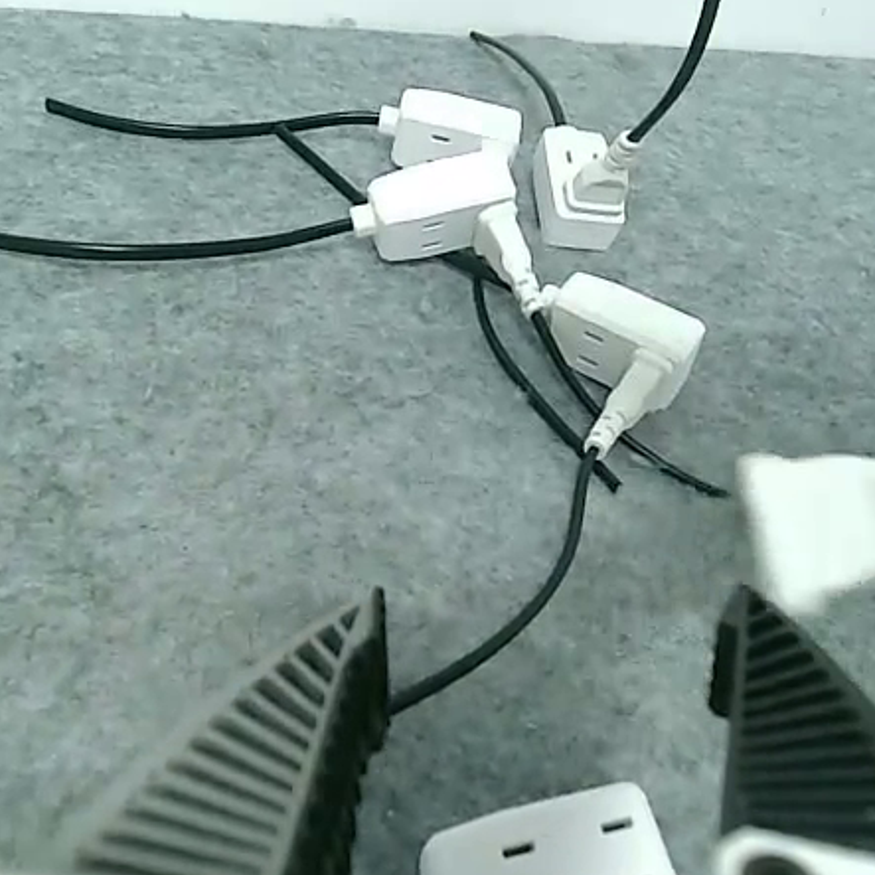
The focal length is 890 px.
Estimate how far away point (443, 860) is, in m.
0.18
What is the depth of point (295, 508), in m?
0.24
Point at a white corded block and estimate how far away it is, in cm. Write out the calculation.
Location: (575, 862)
Opposite edges: (421, 858), (668, 858)
Span in pixels = 668 - 421 = 247 px
Real span: about 5.1 cm
Depth = focal length * real span / span in pixels = 890 * 5.1 / 247 = 18.4 cm
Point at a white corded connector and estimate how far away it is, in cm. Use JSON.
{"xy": [840, 522], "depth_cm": 13.4}
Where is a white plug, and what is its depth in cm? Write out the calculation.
Location: (431, 123)
Opposite edges: (380, 127), (520, 127)
Span in pixels = 520 - 380 = 140 px
Real span: about 5.7 cm
Depth = focal length * real span / span in pixels = 890 * 5.7 / 140 = 36.2 cm
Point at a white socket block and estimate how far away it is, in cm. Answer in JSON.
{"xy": [567, 147], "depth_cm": 35.5}
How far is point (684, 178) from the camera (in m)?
0.42
